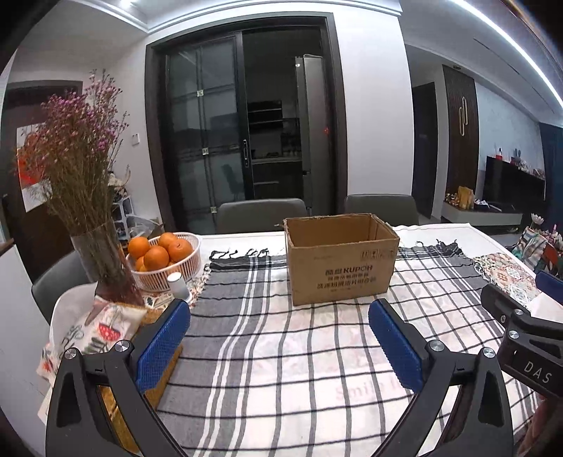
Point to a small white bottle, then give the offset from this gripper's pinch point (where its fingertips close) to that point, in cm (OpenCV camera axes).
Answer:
[177, 285], offset (-24.0, 7.4, 33.3)

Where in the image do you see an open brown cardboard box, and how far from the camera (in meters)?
(340, 258), 0.409 meters

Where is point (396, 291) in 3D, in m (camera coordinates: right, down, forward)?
(0.288, 0.128, 0.467)

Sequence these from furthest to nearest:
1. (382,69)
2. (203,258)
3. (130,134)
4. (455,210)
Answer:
1. (455,210)
2. (130,134)
3. (382,69)
4. (203,258)

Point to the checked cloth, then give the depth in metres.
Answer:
[267, 338], 0.387 metres

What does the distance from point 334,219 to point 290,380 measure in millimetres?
380

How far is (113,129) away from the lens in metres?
0.334

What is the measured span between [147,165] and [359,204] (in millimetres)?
1654

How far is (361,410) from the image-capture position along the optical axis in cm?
23.0

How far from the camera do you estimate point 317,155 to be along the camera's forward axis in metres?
1.690

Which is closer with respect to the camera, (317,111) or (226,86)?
(226,86)

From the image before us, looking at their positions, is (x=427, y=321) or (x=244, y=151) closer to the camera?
(x=427, y=321)

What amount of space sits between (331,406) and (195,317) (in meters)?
0.338

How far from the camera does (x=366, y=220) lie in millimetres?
532

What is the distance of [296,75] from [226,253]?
1620 millimetres

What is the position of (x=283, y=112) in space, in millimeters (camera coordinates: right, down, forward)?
(73, -2075, 3119)

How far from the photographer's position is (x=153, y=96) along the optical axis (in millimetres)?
1280

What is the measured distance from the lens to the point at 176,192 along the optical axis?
1732 millimetres

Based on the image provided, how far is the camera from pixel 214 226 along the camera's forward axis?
1.879 meters

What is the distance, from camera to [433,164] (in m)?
2.447
